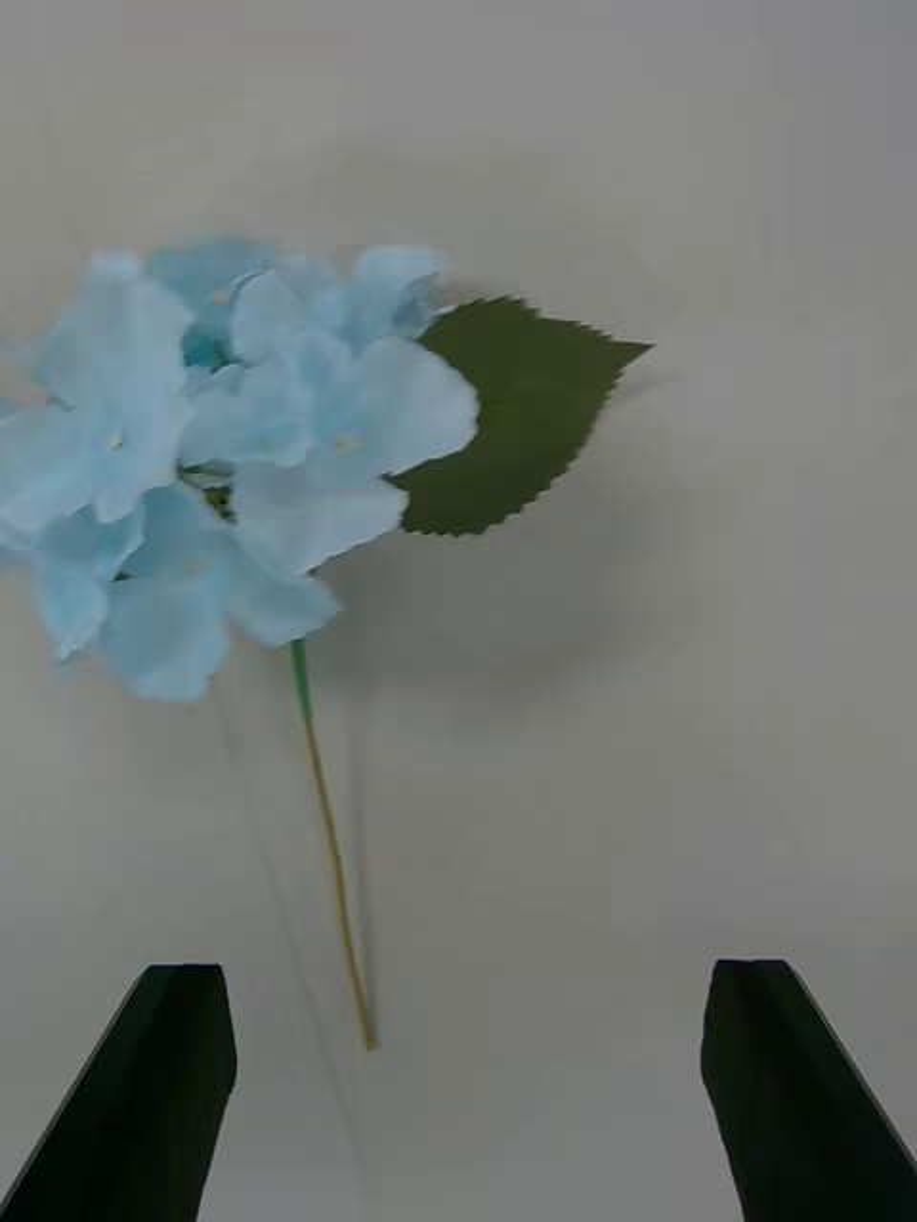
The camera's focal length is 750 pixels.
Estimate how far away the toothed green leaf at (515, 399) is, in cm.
23.9
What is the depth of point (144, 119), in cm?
27.4
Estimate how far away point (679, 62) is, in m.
0.22
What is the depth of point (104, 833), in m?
0.31
